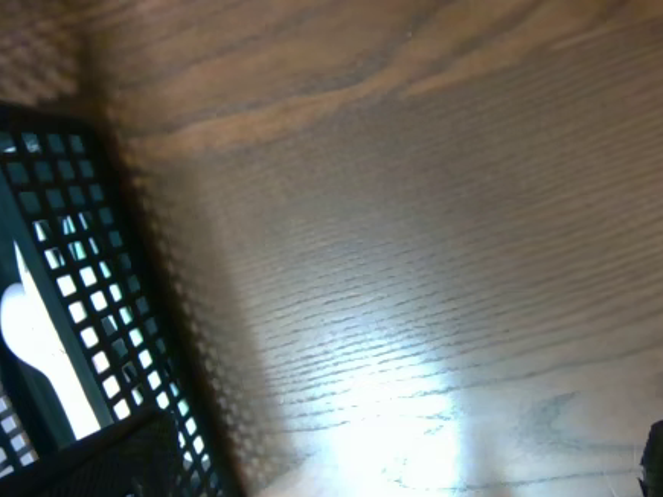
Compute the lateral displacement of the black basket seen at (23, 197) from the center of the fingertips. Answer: Left 151 millimetres
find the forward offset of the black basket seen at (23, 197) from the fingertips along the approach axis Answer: 114 millimetres
